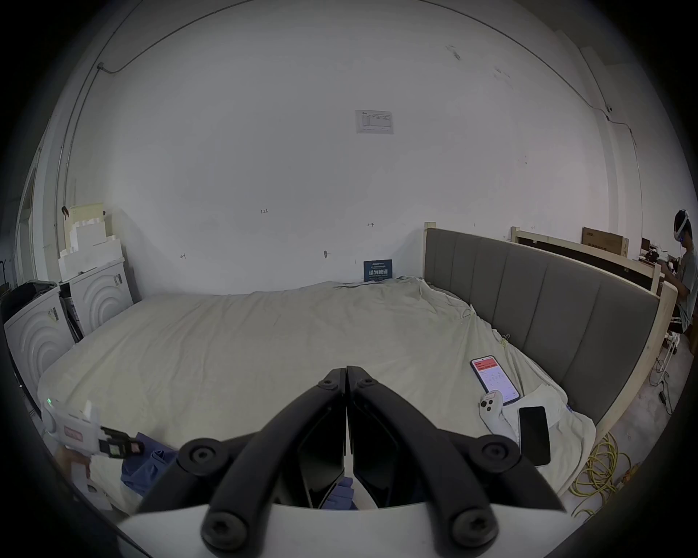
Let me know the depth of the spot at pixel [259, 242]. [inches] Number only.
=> 44.5
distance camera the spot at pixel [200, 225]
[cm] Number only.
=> 105.2
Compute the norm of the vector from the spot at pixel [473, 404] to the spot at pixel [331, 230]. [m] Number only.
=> 1.051
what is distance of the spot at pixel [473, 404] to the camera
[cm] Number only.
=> 35.1
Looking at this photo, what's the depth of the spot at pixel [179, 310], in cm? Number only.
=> 86.3
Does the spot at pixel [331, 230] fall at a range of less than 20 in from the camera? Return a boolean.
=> False
